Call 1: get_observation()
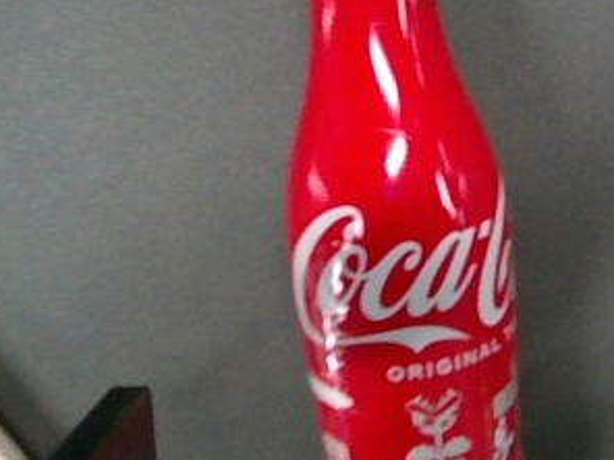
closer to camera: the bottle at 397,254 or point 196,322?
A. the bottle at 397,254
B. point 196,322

A

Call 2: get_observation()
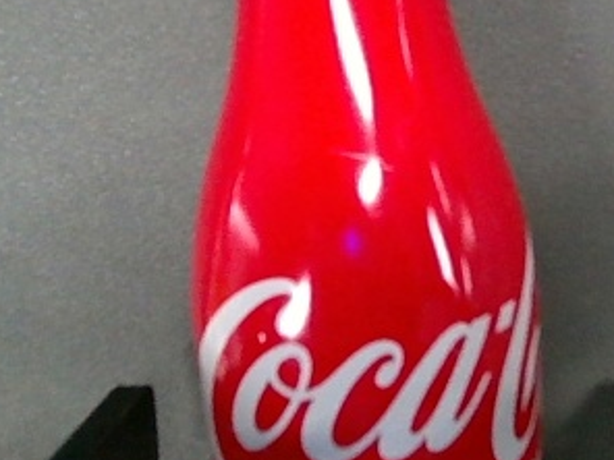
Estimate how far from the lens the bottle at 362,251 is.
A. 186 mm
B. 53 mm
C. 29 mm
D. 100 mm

D

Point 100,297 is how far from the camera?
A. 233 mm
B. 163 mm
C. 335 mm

B

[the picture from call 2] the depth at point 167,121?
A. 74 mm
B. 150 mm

B

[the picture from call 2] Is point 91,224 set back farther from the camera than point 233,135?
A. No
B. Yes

B

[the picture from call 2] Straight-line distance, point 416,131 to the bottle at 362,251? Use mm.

17 mm

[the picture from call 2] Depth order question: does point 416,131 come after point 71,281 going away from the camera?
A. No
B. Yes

A

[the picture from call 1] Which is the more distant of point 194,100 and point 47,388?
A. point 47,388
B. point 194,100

A

